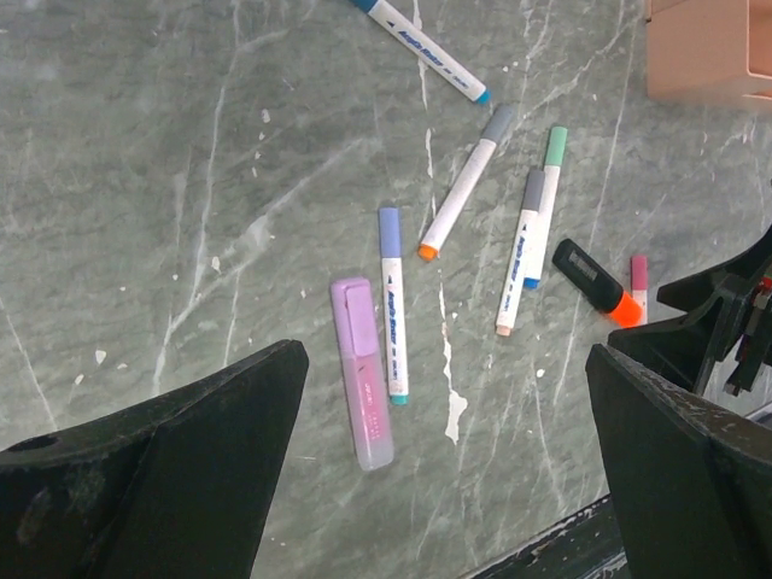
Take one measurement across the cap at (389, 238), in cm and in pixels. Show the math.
Physical span ≈ 3.0 cm
Edges: (388, 207), (391, 256)
Span in pixels = √((391 − 388)² + (256 − 207)²) = 49 px
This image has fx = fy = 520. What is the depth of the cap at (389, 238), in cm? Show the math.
Depth = focal length × physical span ÷ span in pixels = 520 × 3.0 ÷ 49 = 31.8 cm
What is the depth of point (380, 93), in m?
0.313
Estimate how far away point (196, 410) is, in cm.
9.3
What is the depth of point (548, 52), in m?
0.387
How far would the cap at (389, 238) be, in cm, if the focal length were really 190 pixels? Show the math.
Depth = focal length × physical span ÷ span in pixels = 190 × 3.0 ÷ 49 = 11.6 cm
